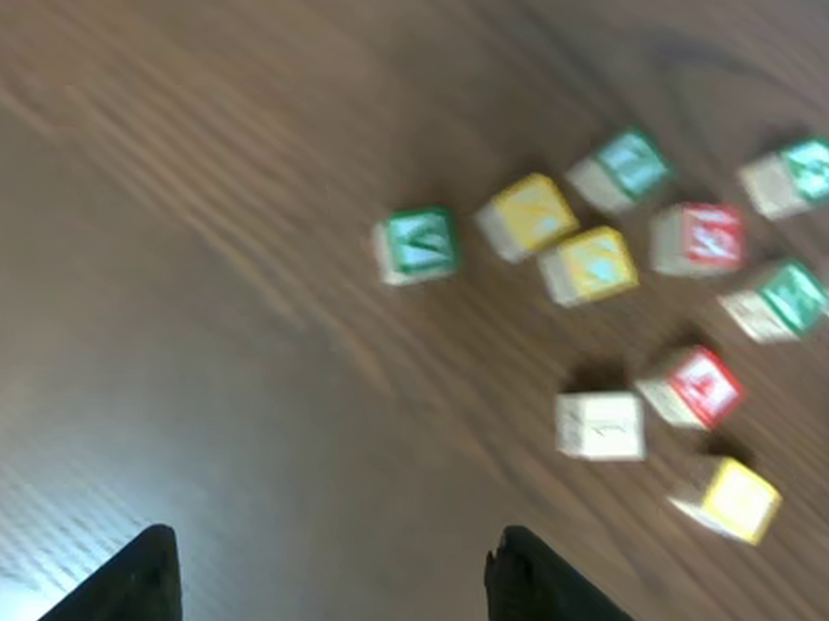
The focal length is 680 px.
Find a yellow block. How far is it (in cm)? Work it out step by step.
Location: (595, 254)
Edge pixels: (586, 233), (609, 293)
Size in the image = √((609 - 586)² + (293 - 233)²) = 64 px
True size ≈ 3.2 cm
Distance = focal length · true size / size in the image = 680 · 3.2 / 64 = 34.0 cm
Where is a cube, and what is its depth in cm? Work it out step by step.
Location: (622, 173)
Edge pixels: (602, 149), (638, 202)
Size in the image = √((638 - 602)² + (202 - 149)²) = 64 px
True size ≈ 3.3 cm
Distance = focal length · true size / size in the image = 680 · 3.3 / 64 = 35.1 cm
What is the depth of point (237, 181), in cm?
35.7
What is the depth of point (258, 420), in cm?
34.5
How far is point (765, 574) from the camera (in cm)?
35.9
